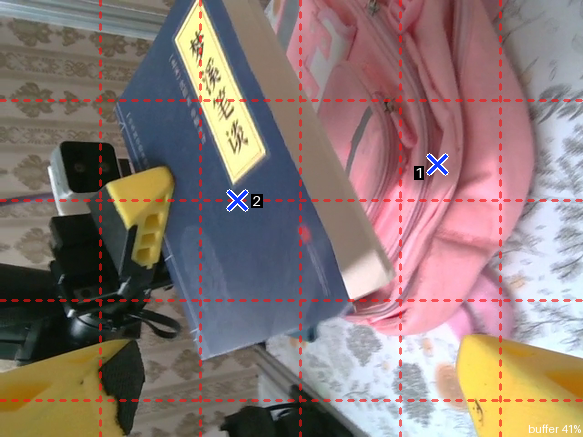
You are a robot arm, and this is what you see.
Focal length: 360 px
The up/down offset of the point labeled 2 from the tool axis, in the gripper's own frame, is 0.3 centimetres up.
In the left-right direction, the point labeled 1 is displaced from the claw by 9.9 centimetres to the right.
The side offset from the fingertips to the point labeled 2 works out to 2.9 centimetres to the left.
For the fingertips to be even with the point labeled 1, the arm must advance 16.8 centimetres.
